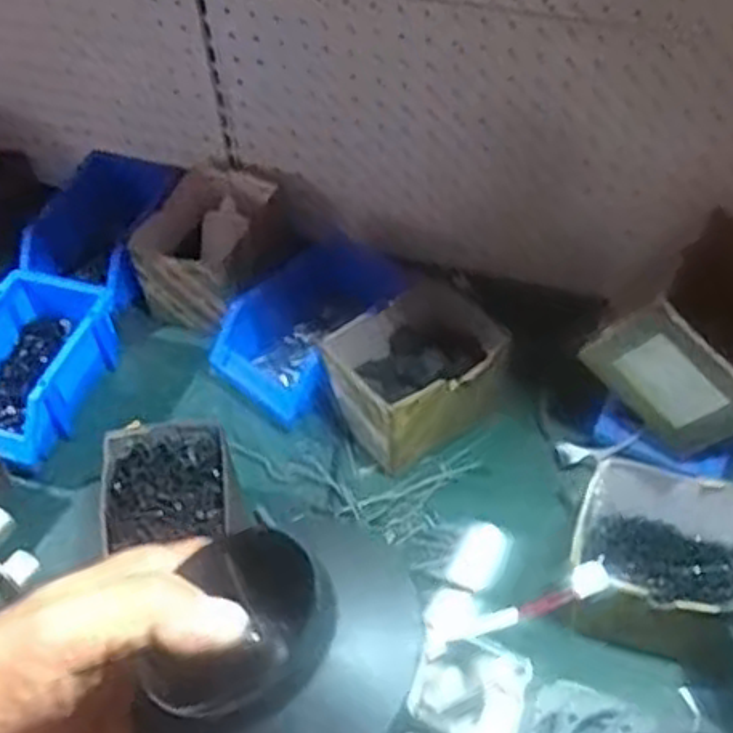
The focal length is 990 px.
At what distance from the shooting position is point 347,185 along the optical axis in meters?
1.031

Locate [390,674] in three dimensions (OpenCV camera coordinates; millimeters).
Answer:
(8, 100, 320)

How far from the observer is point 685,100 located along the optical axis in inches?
31.80

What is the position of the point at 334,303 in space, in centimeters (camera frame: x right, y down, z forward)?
(-3.2, -6.4, 101.7)

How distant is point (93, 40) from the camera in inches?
41.23

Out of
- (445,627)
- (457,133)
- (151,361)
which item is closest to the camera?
(445,627)

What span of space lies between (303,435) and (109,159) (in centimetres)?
42.7

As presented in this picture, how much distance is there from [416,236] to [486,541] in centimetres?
62.9

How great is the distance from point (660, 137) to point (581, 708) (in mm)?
476

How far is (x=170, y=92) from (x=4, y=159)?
0.904ft

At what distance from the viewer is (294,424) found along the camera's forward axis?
93.0 centimetres

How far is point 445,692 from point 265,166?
0.750 m

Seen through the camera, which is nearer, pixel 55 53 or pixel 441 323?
pixel 441 323

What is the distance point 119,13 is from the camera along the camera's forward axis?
3.313 ft

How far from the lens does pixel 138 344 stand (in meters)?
1.048

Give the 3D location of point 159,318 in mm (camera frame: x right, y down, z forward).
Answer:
(-213, -50, 1038)

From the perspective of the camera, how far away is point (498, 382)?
92.4 cm

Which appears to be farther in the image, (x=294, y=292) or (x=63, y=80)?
(x=63, y=80)

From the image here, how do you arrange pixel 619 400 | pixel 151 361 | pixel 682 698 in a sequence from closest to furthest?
pixel 682 698 → pixel 619 400 → pixel 151 361

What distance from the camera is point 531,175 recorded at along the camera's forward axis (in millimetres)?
925

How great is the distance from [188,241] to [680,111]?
534 millimetres

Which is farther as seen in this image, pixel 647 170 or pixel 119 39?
pixel 119 39

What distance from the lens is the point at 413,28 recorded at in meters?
0.880
